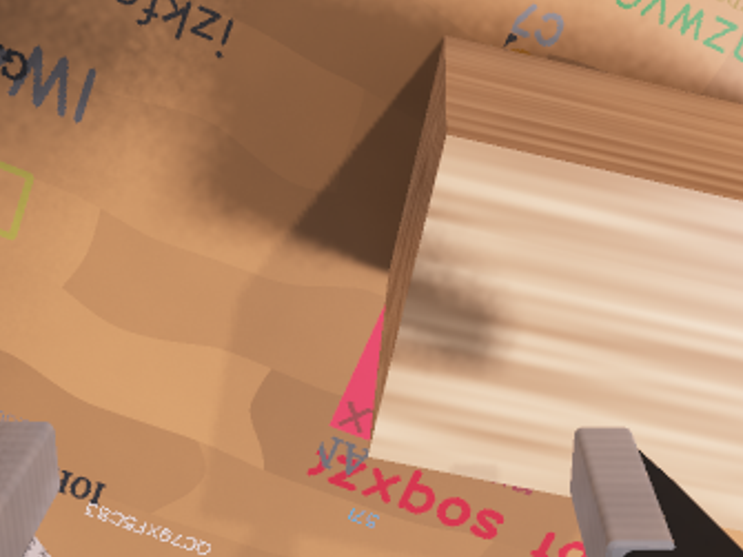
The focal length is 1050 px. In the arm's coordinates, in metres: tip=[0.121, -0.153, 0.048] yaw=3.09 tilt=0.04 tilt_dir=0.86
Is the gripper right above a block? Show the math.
Block: pixel (646, 291)
Going straight down, the gripper lands at: (365, 203)
Offset right in the picture ~ 0.042 m
Offset up in the picture ~ 0.012 m (as if seen from straight overhead; perspective puts the point's pixel below the landing spot)
Picture right, in the arm's axes = (cos(yaw), sin(yaw)) = (cos(3.09), sin(3.09)) = (-0.999, 0.052)
Picture up, in the arm's axes = (-sin(yaw), cos(yaw)) = (-0.052, -0.999)
Move = offset right * picture right + offset up * picture up = 0.042 * (-0.999, 0.052) + 0.012 * (-0.052, -0.999) = (-0.043, -0.010) m
Target = tip + move = (0.121, -0.153) + (-0.043, -0.010) = (0.078, -0.163) m
Length of the move = sqrt((-0.043)**2 + (-0.010)**2) = 0.044 m
Lined up (within 0.02 m)? 0.044 >= 0.02, so no
